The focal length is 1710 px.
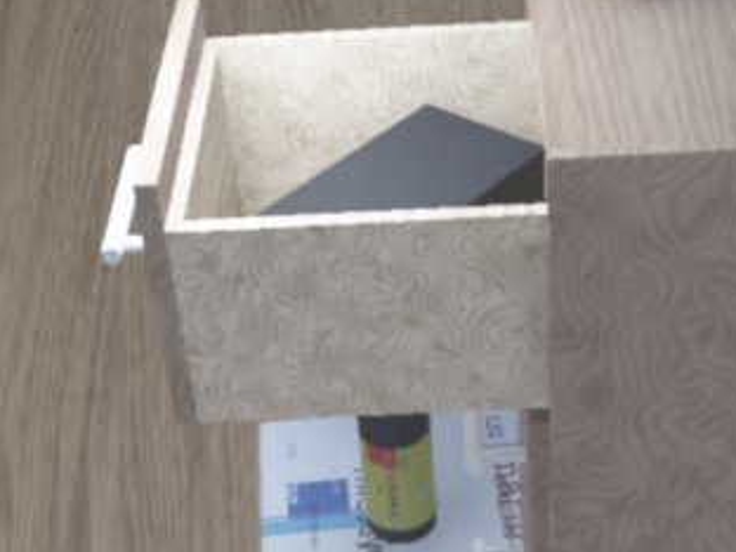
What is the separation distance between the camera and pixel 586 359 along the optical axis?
879 mm

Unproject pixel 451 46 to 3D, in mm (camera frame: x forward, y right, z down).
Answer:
(1013, 49, -135)

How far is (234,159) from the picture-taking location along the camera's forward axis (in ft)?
3.484

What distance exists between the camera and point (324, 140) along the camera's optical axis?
3.453 ft

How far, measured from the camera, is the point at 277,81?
103.0cm

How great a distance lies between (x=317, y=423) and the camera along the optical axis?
1.445 metres

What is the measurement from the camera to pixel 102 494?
8.152 feet

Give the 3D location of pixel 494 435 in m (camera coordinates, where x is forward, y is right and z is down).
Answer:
(1.415, 0.105, 0.132)

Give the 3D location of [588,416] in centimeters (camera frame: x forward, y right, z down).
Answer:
(90.1, 11.7, 7.4)

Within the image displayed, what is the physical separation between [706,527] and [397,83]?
1.043 ft

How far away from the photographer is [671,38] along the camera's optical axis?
0.898 m

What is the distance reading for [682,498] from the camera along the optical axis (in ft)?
3.063

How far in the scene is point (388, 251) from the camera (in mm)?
860
